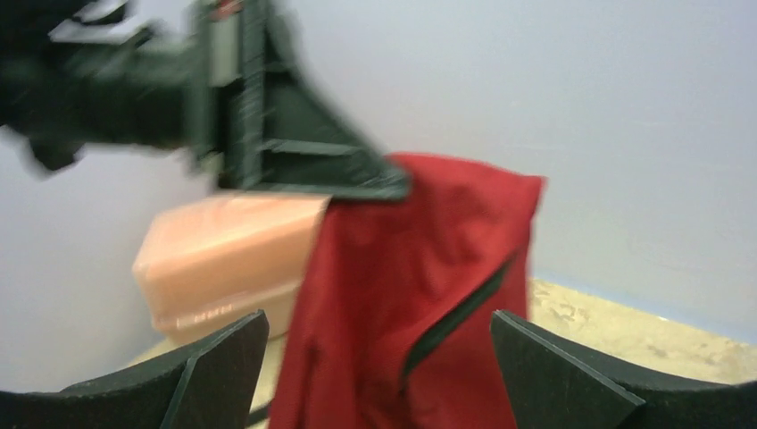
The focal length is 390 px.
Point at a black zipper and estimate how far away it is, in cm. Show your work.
Pixel: (453, 319)
Endpoints: (402, 370), (514, 258)
Apparent size = sqrt((514 - 402)^2 + (370 - 258)^2) = 158 px
Actual size: about 8.0 cm
Depth = focal length * actual size / apparent size = 390 * 8.0 / 158 = 19.7 cm
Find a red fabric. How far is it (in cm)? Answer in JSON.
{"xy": [405, 255], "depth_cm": 21.5}
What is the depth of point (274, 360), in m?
0.63
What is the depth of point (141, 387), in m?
0.07
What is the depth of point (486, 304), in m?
0.20
